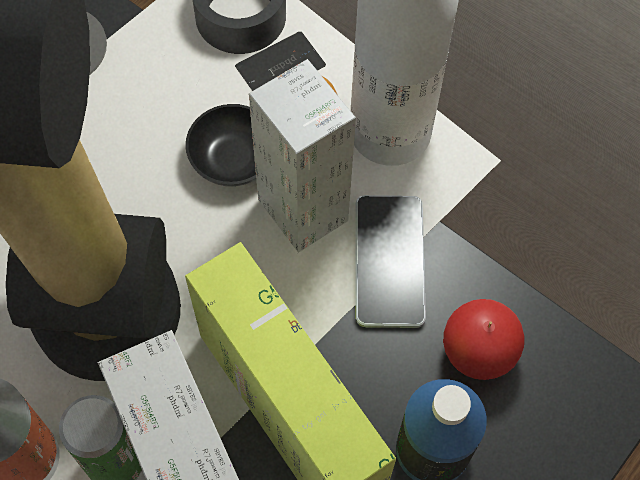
Query: Distance of the phone @ (389, 261) from camera < 50 centimetres?
Result: Nope
Query: Depth check: is the can @ (98, 439) in front of the card @ (278, 60) from the camera's point of view?
Result: Yep
Query: Tell me the distance from the camera to the bowl @ (223, 145). Measure in centimeters.
Result: 117.8 centimetres
Query: the depth at point (209, 244), in centimeters?
Result: 113.5 centimetres
Query: What's the distance between the phone @ (389, 261) and point (541, 134), in centimeters?
Result: 53.9 centimetres
Query: The card @ (278, 60) from the can @ (98, 439), distance, in centimeters?
Result: 49.5 centimetres
Query: is point (285, 25) more distant from the lens than point (504, 355)
Result: Yep
Query: Camera distance of point (541, 134), in centimeters?
Result: 157.2 centimetres
